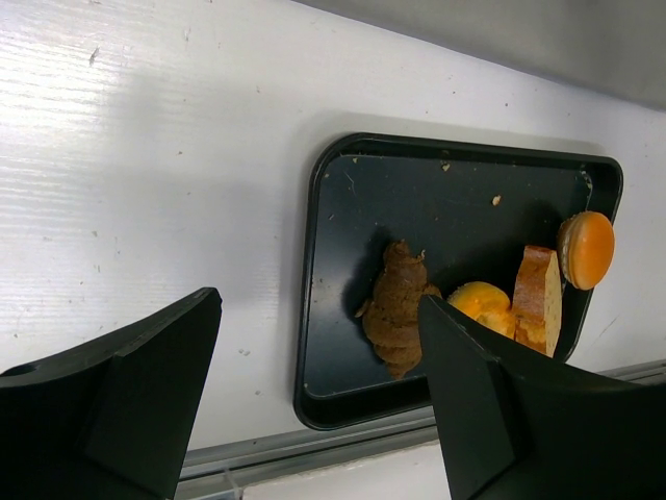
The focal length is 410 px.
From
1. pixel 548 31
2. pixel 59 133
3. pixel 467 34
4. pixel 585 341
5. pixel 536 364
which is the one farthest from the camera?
pixel 585 341

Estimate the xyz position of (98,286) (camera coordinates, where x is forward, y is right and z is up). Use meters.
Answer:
(0.251, -0.145, -0.020)

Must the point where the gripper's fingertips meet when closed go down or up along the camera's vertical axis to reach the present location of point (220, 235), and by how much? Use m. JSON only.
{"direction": "up", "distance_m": 0.029}

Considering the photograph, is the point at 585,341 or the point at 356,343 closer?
the point at 356,343

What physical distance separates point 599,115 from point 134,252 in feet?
1.415

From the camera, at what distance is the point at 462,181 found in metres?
0.347

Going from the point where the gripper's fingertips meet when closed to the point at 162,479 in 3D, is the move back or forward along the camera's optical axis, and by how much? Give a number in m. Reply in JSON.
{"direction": "back", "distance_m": 0.048}

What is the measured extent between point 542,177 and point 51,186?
394mm

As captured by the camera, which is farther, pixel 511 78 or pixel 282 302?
pixel 511 78

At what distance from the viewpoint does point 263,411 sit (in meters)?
0.334

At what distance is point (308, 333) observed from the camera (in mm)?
327

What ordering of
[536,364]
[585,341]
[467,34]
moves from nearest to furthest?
[536,364], [467,34], [585,341]

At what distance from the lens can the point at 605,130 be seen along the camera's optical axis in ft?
1.331

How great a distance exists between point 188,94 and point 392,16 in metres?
0.143

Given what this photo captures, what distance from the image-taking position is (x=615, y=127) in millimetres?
410

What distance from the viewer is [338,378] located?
0.355 m

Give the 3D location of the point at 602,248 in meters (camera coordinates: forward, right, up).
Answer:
(0.394, 0.262, 0.005)

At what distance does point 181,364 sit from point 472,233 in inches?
12.29

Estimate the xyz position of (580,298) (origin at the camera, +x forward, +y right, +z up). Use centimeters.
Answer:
(44.9, 27.4, -4.9)

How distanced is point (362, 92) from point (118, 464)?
0.868ft

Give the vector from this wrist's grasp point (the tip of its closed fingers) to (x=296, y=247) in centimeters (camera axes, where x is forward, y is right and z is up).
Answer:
(15.1, -2.1, 2.1)

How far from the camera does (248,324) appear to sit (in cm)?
30.3

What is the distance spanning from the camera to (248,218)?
10.95 inches

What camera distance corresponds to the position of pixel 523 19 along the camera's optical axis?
0.309 m

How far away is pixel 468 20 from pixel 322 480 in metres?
0.404

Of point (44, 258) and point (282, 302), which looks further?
point (282, 302)

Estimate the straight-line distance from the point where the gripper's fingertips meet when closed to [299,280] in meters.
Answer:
0.162
